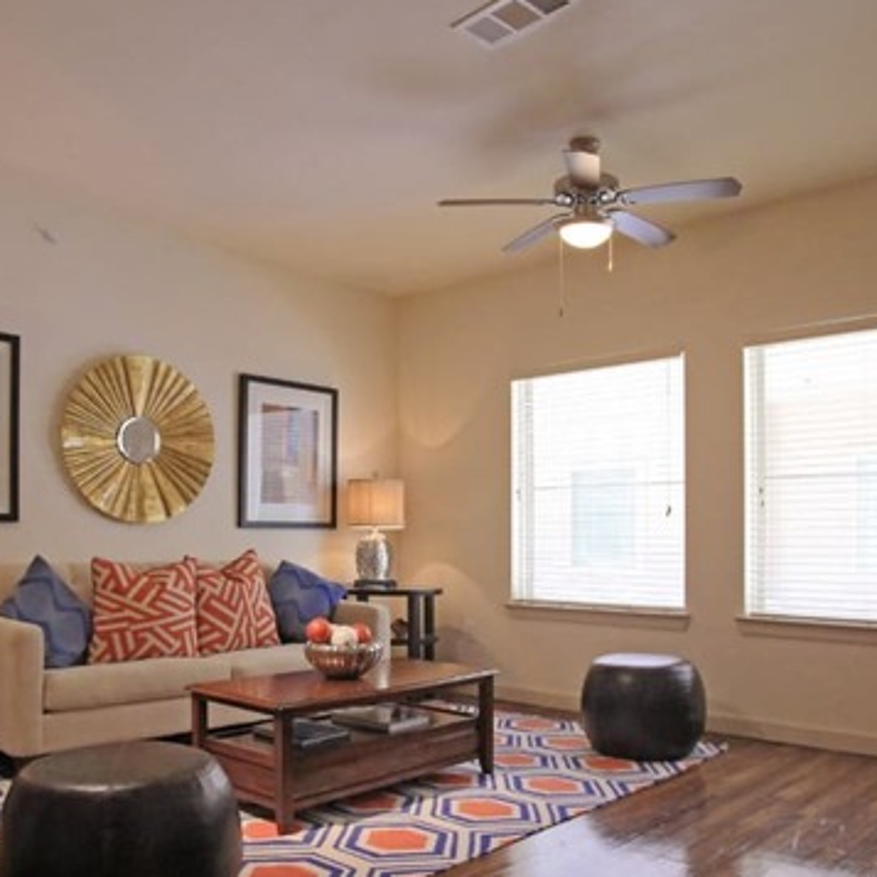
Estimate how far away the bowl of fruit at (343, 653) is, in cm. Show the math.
Opposite edges: (304, 648), (381, 648)
Real span ≈ 29.6 cm
Apparent span = 381 - 304 = 77 px
Focal length ≈ 970 px
Distance from the camera = focal length * real span / apparent span = 970 * 29.6 / 77 = 372.9 cm
